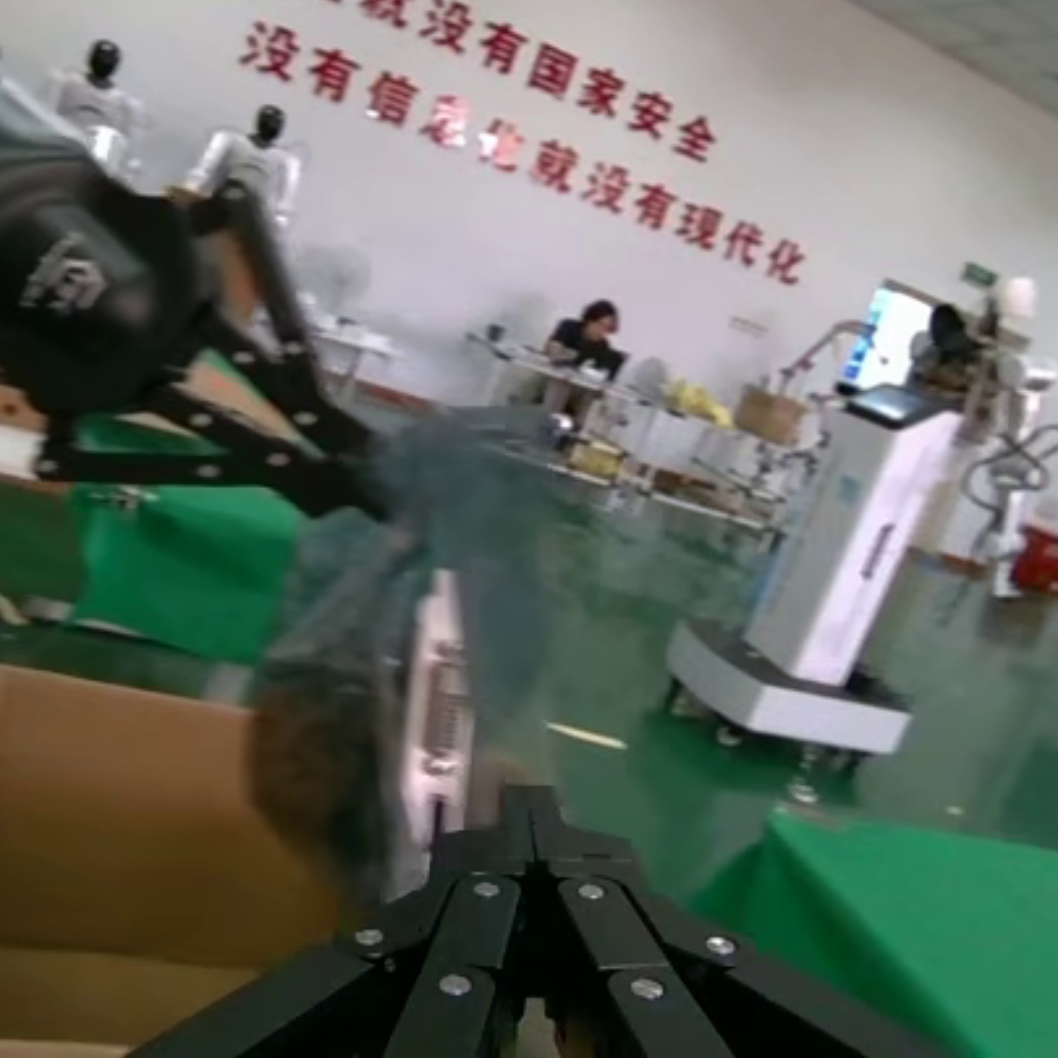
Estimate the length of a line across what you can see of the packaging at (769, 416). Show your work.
True size ~ 39.3 cm
Edges: (736, 407), (799, 425)
Apparent size = sqrt((799 - 736)**2 + (425 - 407)**2) = 66 px
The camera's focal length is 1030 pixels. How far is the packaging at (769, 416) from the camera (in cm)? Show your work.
Depth = focal length * true size / apparent size = 1030 * 39.3 / 66 = 613.3 cm
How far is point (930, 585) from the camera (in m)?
7.004
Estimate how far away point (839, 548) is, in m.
3.110
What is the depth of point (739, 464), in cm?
664.2
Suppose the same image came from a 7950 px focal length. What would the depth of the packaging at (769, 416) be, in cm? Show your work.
Depth = focal length * true size / apparent size = 7950 * 39.3 / 66 = 4733.9 cm
